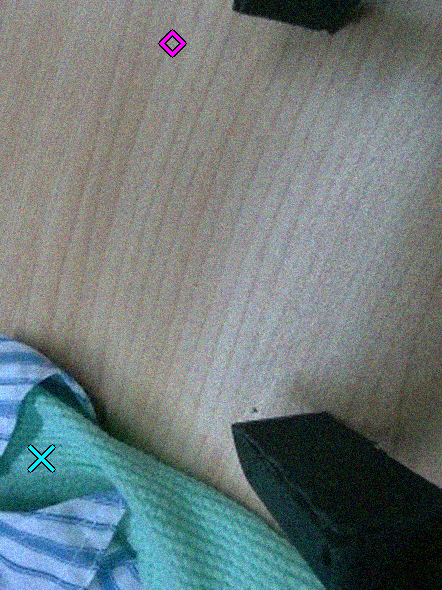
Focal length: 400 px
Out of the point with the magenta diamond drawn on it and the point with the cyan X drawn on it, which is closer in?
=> the point with the magenta diamond drawn on it
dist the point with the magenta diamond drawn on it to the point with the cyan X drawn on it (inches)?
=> ~5.0 inches
